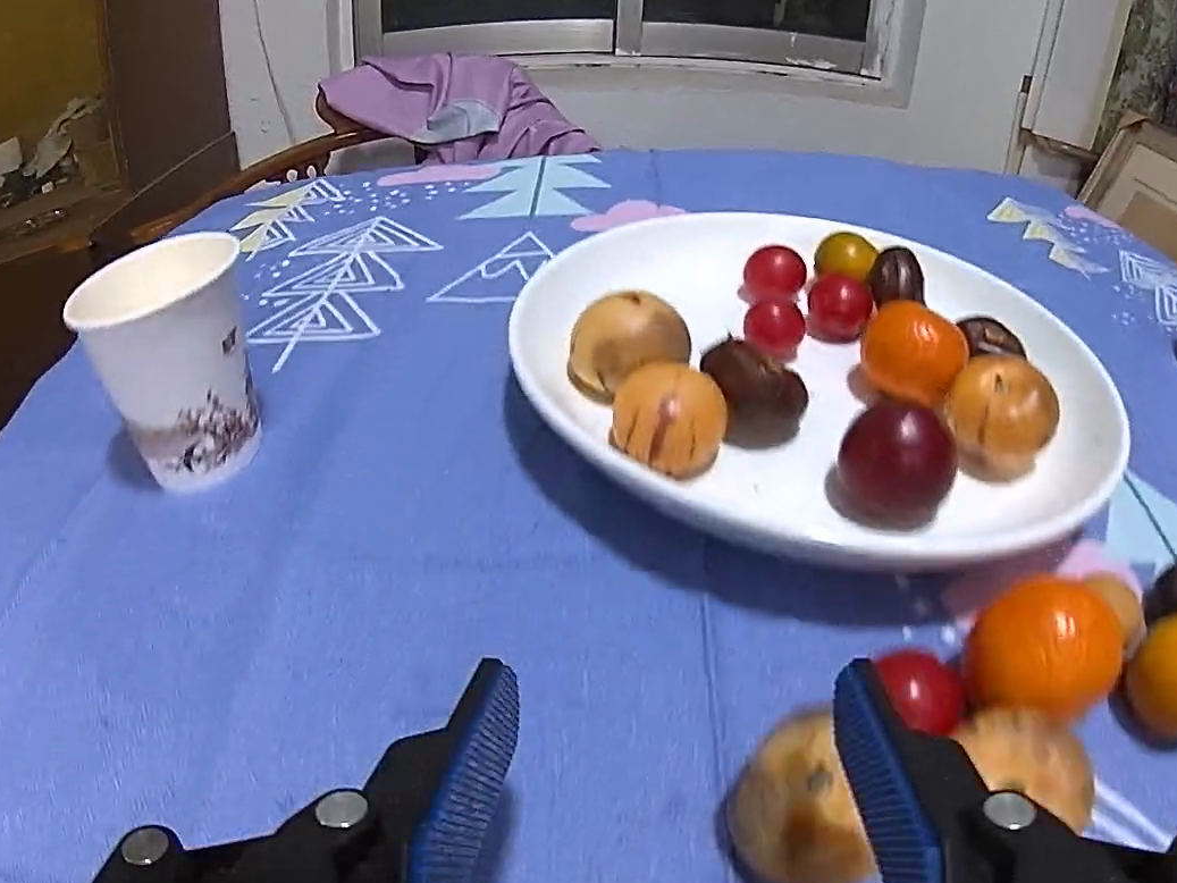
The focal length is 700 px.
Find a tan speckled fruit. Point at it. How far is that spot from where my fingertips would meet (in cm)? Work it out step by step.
Where the fingertips would meet: at (671, 685), depth ≈ 13.1 cm
Tan speckled fruit: at (669, 408), depth ≈ 21.9 cm
Ahead = object depth - fingertip depth = 21.9 - 13.1 = 8.8 cm
Right of the fingertips ≈ -0.1 cm
Down from the fingertips ≈ -6.5 cm
Straight-line distance = √(ahead² + right² + down²) = √(8.8² + (-0.1)² + (-6.5)²) = 10.9 cm
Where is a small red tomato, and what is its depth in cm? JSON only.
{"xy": [926, 695], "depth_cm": 15.8}
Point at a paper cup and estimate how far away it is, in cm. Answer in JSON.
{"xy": [158, 320], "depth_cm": 17.4}
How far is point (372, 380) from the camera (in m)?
0.284
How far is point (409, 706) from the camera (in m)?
0.173
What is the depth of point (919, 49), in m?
1.160
